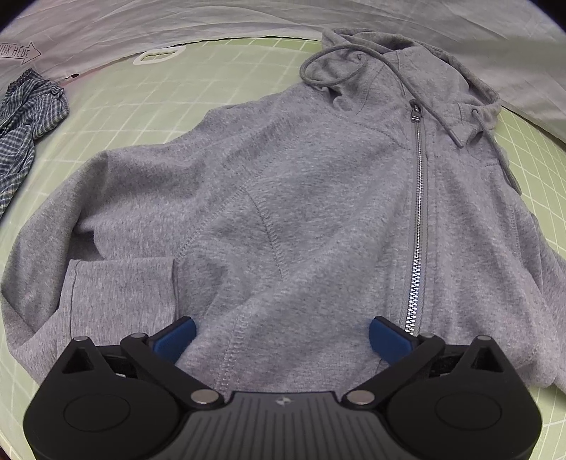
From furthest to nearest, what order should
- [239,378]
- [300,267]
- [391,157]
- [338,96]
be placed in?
[338,96]
[391,157]
[300,267]
[239,378]

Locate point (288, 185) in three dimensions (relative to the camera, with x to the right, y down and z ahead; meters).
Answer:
(0.004, -0.047, 0.163)

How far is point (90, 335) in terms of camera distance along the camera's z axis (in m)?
0.122

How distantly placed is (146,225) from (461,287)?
204mm

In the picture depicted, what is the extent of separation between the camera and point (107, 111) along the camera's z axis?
0.791 feet

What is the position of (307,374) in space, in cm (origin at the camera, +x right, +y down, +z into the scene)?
(1.3, 5.9, 12.6)

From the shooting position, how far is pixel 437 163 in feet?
0.579

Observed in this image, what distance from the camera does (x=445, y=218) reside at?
16.6 centimetres

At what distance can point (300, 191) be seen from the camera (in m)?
0.161

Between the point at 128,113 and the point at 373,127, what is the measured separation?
263 millimetres

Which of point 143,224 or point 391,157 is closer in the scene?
point 143,224

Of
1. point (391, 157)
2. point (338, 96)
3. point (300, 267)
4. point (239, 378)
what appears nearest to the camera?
point (239, 378)

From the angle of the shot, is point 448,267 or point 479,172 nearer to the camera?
point 448,267

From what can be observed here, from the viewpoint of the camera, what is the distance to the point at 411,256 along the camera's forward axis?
0.153 m

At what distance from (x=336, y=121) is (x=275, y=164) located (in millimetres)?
75

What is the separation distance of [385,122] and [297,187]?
0.363 ft

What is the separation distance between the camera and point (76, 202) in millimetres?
135

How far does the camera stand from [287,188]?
16.2 centimetres

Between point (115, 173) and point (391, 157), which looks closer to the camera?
point (115, 173)

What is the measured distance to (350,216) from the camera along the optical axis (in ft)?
0.516

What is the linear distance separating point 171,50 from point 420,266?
1.458 feet

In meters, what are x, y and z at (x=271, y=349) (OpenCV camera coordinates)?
(-0.005, 0.044, 0.125)

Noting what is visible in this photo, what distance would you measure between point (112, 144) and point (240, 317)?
9.18 inches
